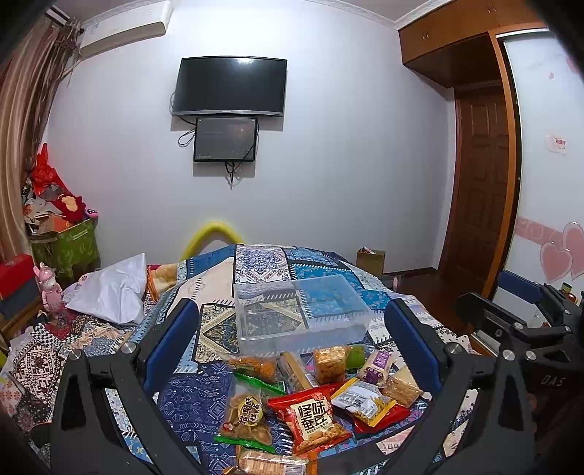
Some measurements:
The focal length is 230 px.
Pick the nearer of the TV seen at 230,86 and the point at 308,220.
The TV seen at 230,86
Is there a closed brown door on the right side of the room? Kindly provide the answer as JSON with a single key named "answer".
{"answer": "yes"}
farther from camera: the point at 311,72 or the white pillow seen at 113,292?
The point at 311,72
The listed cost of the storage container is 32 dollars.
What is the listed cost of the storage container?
The listed cost of the storage container is 32 dollars.
What's the distance from my viewpoint to the point at 182,72? (in centimeters)
104 cm
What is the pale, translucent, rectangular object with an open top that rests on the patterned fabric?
It is an empty translucent plastic bin.
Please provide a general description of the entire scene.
The photograph shows a room with pale walls, in which a surface covered with patterned fabric holds an assortment of packaged goods and a plastic container. Dark screens are mounted on the far wall, and a wooden doorway stands to the right. Black gripper parts with blue pads extend into the foreground.
the point at 384,79 further than 60 cm from cam
True or false?
True
